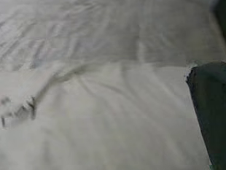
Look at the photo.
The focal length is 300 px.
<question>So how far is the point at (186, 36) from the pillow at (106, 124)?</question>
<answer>791 mm</answer>
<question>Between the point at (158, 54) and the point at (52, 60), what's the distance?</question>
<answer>356 mm</answer>
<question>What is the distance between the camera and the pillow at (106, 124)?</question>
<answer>407 mm</answer>
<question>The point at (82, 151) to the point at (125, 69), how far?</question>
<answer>204 mm</answer>
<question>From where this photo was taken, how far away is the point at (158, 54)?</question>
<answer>938 mm</answer>
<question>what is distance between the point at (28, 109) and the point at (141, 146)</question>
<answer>157 mm</answer>
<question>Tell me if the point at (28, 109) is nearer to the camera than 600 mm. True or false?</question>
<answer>true</answer>
